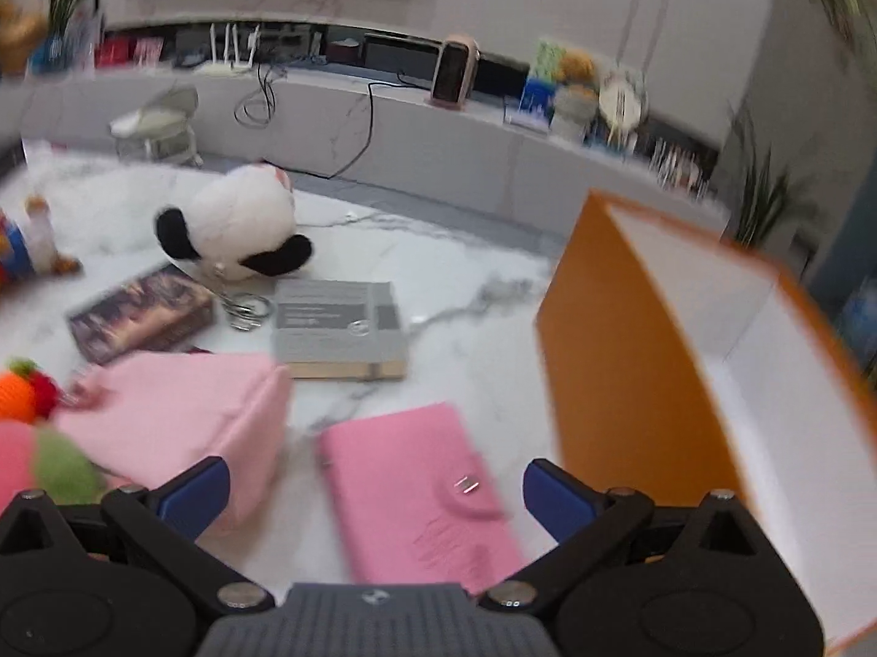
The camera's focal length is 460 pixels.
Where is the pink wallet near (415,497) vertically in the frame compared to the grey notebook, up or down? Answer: down
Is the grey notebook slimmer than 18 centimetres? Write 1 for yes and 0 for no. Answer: 1
